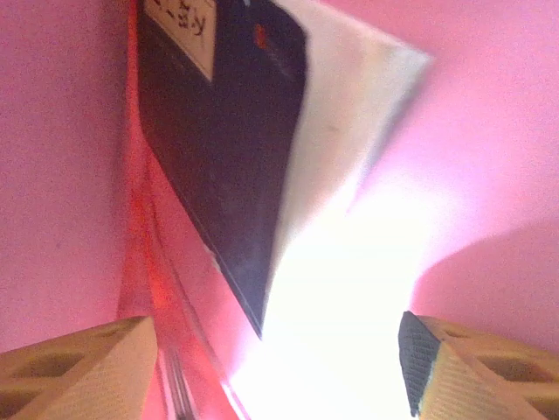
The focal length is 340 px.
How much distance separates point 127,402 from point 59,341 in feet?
0.069

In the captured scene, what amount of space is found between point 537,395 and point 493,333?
0.021m

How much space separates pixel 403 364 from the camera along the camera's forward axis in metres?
0.092

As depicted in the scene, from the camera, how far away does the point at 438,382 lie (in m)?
0.073

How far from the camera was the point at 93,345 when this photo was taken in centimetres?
7.3

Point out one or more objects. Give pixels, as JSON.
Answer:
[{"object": "dark book", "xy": [219, 157]}]

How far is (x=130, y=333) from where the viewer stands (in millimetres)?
80

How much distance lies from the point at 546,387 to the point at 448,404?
0.018 metres

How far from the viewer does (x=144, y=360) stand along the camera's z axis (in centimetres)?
8.7

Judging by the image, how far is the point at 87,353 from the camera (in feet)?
0.230

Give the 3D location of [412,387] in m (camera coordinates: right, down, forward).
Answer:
(0.034, 0.046, 0.087)

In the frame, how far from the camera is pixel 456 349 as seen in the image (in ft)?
0.231

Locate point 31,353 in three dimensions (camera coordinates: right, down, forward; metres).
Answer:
(-0.050, 0.030, 0.070)

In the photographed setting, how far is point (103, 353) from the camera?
69 millimetres

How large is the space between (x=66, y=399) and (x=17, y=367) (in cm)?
1.7
